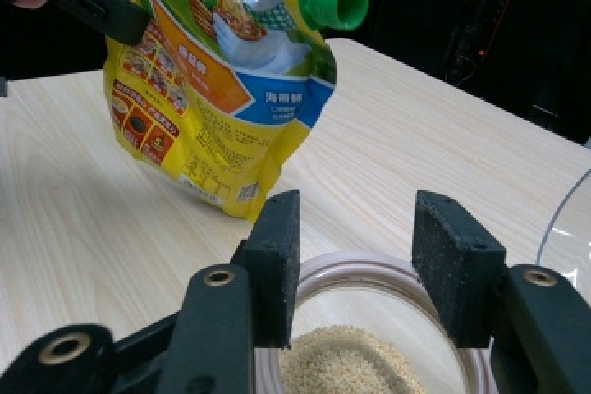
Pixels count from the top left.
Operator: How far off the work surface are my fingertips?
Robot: around 12.0 cm
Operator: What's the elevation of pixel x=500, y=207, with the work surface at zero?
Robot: around 0.0 cm
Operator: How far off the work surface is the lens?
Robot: around 19.5 cm
